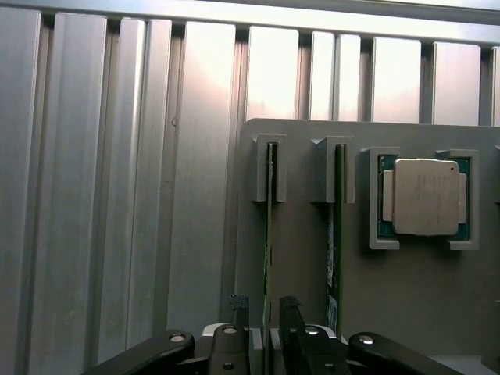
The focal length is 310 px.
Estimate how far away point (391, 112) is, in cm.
19.3
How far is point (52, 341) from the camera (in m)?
0.18
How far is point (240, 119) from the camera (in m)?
0.19
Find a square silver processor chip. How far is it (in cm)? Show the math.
Position in the image: (426, 183)
Edges: (426, 159), (426, 235)
Size in the image = 235 - 159 = 76 px
Actual size ≈ 4.2 cm
Distance = focal length · actual size / size in the image = 310 · 4.2 / 76 = 17.1 cm
